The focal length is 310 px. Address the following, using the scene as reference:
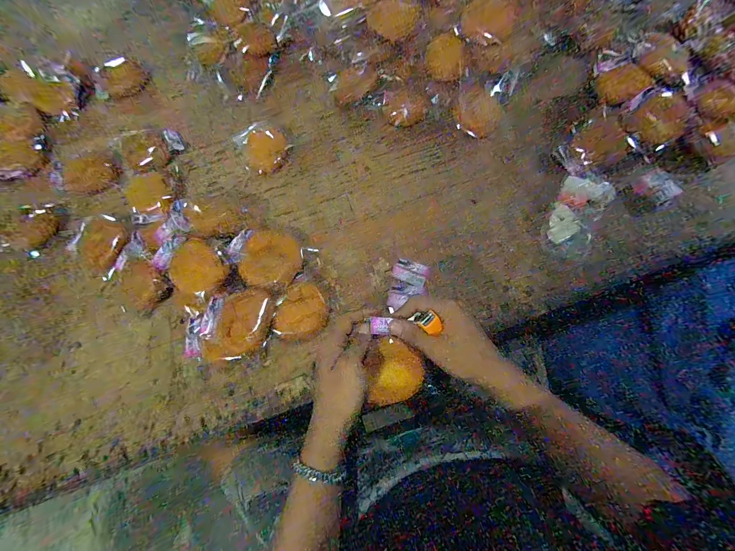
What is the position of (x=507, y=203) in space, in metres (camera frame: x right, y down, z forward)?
(0.229, -0.118, 0.516)

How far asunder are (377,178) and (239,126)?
28.0 centimetres

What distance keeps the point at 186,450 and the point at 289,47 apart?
721mm

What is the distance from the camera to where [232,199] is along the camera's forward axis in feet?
1.691

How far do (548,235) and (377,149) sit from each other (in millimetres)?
320

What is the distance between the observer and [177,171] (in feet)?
1.799

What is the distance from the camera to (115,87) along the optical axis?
62.6 cm

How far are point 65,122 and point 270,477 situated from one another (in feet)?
2.407

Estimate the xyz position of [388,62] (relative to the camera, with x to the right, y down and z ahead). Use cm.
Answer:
(3.7, -38.7, 56.9)

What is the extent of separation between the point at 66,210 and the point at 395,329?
622 mm

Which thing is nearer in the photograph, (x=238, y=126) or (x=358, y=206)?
(x=358, y=206)

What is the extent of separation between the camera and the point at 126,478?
0.394m

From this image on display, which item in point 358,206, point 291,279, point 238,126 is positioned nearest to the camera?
point 291,279

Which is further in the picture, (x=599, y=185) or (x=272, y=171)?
(x=272, y=171)

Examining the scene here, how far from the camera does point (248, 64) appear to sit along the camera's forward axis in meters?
0.624

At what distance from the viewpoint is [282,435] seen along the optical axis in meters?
0.422

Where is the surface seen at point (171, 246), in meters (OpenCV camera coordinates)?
(-0.272, -0.040, 0.435)

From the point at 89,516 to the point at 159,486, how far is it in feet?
0.231

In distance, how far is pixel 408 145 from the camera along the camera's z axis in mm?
555

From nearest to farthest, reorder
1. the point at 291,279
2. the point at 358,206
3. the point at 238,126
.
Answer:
the point at 291,279
the point at 358,206
the point at 238,126

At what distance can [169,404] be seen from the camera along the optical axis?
1.461ft

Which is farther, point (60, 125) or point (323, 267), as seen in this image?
point (60, 125)

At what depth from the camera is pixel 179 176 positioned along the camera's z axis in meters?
0.545
